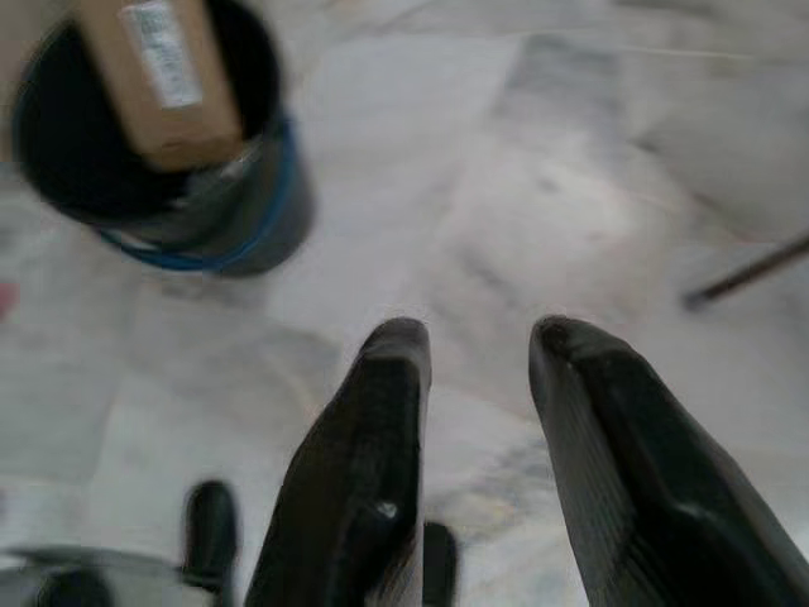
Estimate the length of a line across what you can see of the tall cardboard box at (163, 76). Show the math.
Actual size ≈ 13.0 cm
Endpoints: (109, 95), (221, 57)
Apparent size = √((221 - 109)² + (95 - 57)²) = 118 px
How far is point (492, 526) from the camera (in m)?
0.668
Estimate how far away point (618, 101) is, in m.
0.836
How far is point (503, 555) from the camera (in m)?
0.660
